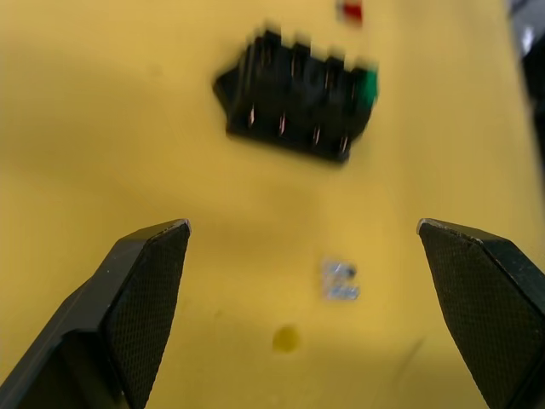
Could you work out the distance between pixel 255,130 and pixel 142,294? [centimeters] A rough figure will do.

about 10 centimeters

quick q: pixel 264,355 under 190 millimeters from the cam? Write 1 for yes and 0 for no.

1

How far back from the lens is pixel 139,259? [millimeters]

about 69 millimeters

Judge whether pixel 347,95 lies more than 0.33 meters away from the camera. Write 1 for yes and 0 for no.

0

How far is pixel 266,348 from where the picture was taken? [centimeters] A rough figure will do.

about 13 centimeters

